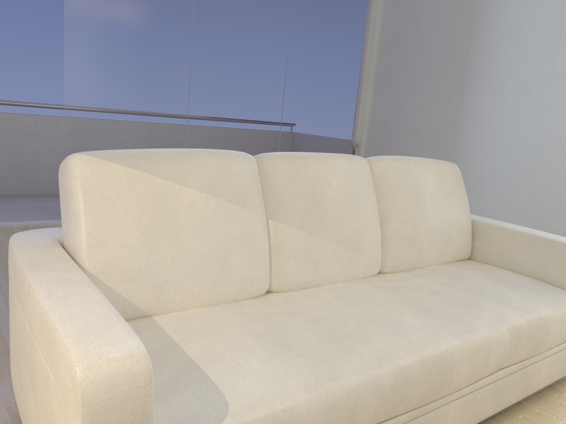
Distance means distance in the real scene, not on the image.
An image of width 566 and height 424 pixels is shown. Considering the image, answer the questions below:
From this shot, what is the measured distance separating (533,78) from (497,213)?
3.74ft

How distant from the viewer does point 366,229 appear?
197 cm

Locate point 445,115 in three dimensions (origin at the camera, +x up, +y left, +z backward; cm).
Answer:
(91, -154, -462)

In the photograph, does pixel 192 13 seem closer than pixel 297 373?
No

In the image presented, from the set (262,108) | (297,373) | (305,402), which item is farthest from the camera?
(262,108)

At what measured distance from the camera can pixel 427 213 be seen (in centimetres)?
220

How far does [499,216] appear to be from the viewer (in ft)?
13.9

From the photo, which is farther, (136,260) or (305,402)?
(136,260)

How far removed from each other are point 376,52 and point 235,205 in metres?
4.20

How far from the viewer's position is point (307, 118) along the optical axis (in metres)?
4.96

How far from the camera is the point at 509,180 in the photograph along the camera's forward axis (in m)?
4.16

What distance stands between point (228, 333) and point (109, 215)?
0.47m

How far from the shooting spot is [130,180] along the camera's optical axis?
143 cm

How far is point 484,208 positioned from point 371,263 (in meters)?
2.77

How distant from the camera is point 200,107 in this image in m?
4.24

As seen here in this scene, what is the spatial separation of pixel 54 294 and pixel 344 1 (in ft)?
15.2

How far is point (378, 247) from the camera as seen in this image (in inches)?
79.6

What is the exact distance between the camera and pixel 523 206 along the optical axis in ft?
13.4

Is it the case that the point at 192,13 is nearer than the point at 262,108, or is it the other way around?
the point at 192,13

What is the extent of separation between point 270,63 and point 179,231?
3410 mm

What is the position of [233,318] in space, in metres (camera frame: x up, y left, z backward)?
(-0.32, 0.15, -1.46)

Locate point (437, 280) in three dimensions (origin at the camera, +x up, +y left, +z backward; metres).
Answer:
(-0.28, -0.64, -2.02)

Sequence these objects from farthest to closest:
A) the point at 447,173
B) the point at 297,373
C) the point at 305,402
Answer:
the point at 447,173 > the point at 297,373 > the point at 305,402
